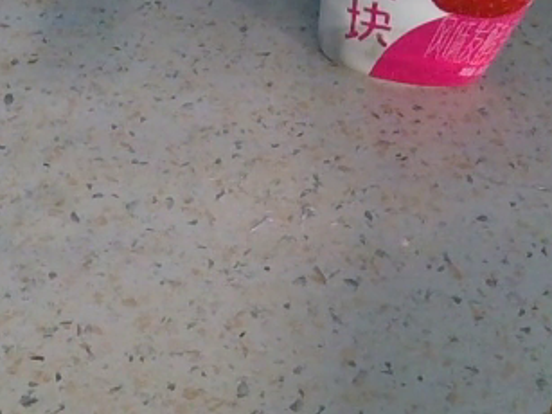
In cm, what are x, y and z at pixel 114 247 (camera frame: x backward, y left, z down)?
(-20.1, 4.7, 1.2)

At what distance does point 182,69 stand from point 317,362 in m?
0.121

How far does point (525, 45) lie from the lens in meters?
0.291

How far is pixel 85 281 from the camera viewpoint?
0.193 meters

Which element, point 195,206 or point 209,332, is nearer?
point 209,332

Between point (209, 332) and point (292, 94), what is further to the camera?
point (292, 94)

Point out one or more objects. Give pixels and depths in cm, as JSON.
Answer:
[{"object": "speckled beige table", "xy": [56, 193], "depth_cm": 21.0}]

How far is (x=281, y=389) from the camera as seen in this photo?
7.21 inches

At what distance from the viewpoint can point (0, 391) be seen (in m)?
0.170

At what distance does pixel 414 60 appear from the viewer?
0.829 ft

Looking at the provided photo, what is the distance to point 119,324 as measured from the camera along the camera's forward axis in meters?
0.187

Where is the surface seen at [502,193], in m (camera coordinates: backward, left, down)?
(-0.238, -0.072, -0.005)

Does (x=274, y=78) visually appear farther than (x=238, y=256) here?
Yes

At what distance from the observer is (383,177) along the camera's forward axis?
0.771ft

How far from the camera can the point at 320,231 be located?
21.7cm

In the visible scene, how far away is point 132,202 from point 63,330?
47 millimetres

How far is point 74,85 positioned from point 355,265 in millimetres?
116

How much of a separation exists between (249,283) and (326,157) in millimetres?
57
